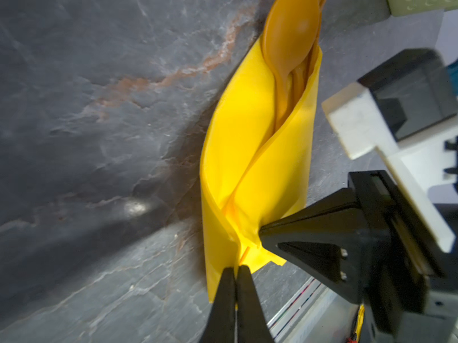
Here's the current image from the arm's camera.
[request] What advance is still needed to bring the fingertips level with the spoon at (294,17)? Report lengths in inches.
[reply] 3.4
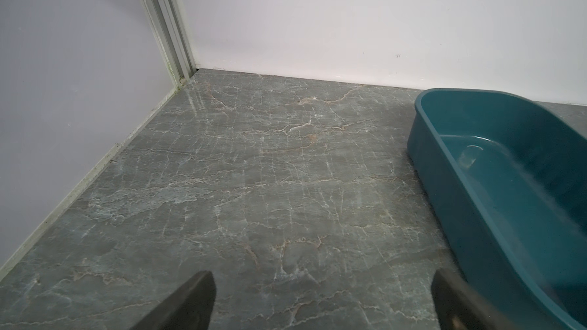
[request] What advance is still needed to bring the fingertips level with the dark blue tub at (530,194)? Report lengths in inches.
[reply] 5.6
